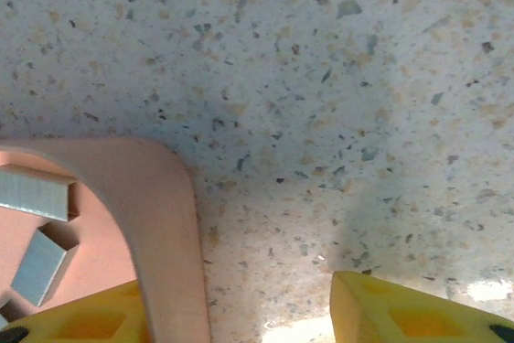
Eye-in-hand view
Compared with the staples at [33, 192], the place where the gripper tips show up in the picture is lower.
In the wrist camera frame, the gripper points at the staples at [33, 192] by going up.
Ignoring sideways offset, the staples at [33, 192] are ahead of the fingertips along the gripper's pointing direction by 24 millimeters.
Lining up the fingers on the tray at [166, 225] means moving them 19 millimeters to the left and 24 millimeters up.
